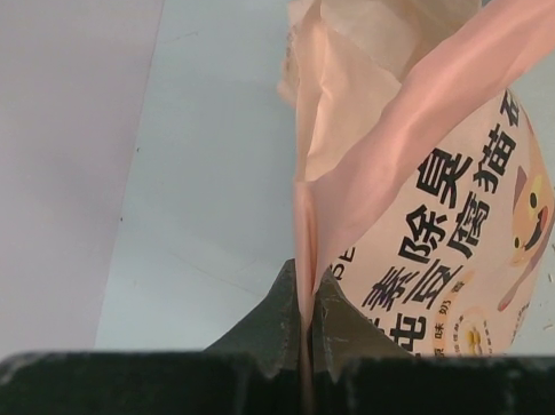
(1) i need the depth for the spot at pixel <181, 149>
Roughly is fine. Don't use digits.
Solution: Fifty-three centimetres
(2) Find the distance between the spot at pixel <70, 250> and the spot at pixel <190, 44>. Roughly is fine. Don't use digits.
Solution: Twenty-eight centimetres
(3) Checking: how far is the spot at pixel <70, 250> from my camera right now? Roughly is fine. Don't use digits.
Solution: Fifty-four centimetres
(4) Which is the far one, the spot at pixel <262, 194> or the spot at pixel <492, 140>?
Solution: The spot at pixel <262, 194>
